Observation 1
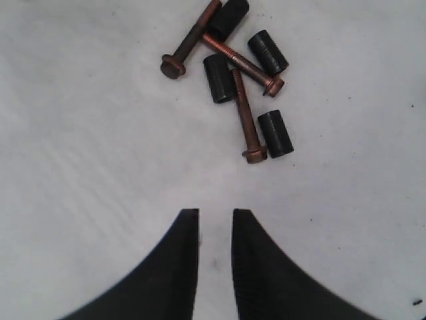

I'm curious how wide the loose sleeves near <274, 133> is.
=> 1.8 centimetres.
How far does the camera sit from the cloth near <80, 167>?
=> 23.8 centimetres.
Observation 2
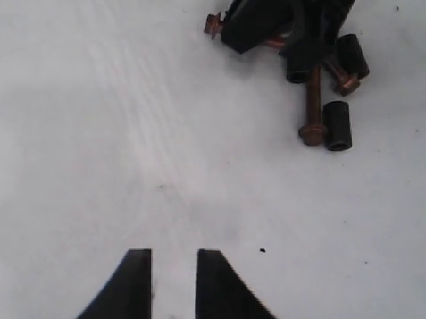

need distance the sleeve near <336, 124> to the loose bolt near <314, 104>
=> 2.3 centimetres.
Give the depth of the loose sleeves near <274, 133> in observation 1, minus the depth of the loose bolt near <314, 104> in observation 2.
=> -9.4 centimetres.
